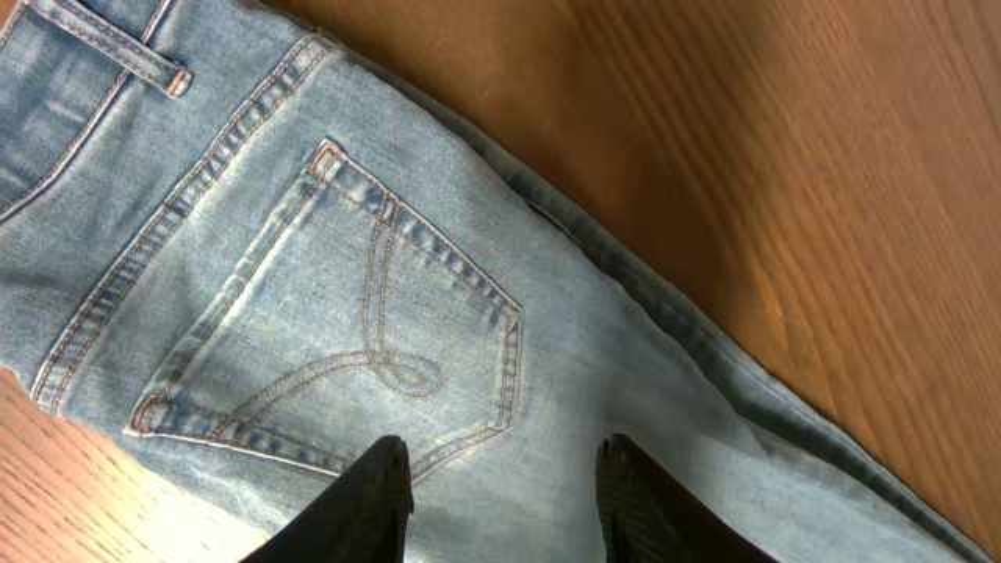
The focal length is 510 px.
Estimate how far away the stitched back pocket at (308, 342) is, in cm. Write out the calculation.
True span ~ 13.3 cm
Opposite edges: (225, 283), (459, 451)
Span in pixels = sqrt((459 - 225)**2 + (451 - 283)**2) = 288 px
Distance = focal length * true span / span in pixels = 510 * 13.3 / 288 = 23.6 cm
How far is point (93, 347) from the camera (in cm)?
19.3
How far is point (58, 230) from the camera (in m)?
0.193
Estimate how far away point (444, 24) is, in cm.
24.6
